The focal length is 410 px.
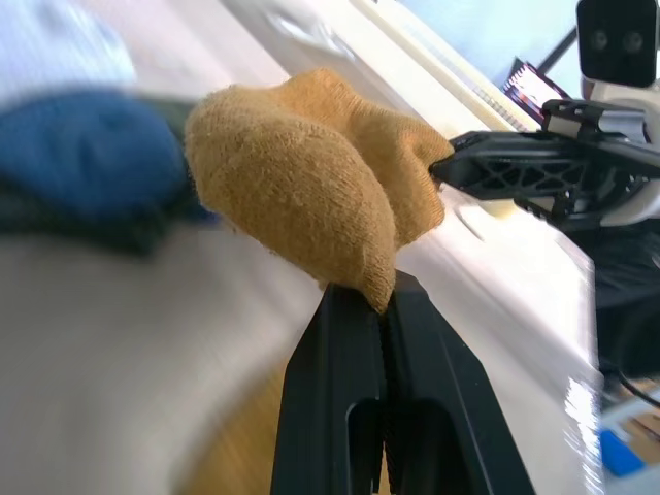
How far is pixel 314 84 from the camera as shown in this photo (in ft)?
0.499

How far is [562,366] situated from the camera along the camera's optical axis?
32.1 centimetres

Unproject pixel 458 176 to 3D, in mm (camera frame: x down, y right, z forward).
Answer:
(-35, 57, 181)

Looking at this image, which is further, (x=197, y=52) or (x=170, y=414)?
(x=197, y=52)

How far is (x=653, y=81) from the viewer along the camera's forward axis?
17.5 cm

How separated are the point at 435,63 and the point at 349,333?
1.182 feet

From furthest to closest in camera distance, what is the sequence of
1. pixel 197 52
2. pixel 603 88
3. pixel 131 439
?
1. pixel 197 52
2. pixel 603 88
3. pixel 131 439

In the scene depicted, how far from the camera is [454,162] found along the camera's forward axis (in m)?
0.175

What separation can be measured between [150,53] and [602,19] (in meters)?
0.282

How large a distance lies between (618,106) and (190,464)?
0.235 m

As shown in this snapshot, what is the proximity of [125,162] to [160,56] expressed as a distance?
0.165 metres

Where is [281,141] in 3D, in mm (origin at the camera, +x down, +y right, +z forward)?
(-21, -10, 77)

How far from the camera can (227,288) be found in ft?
0.613

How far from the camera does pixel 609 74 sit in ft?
0.623

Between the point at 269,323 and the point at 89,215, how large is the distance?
3.52 inches

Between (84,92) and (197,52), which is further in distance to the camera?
(197,52)

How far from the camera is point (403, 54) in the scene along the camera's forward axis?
1.249ft

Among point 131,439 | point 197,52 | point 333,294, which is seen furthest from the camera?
point 197,52

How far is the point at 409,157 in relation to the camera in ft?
0.458

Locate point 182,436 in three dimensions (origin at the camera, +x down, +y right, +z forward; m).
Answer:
(0.060, -0.049, 0.132)

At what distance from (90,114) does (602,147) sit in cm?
23.6

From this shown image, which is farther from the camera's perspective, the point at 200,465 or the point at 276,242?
the point at 200,465

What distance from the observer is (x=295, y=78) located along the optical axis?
0.152 meters
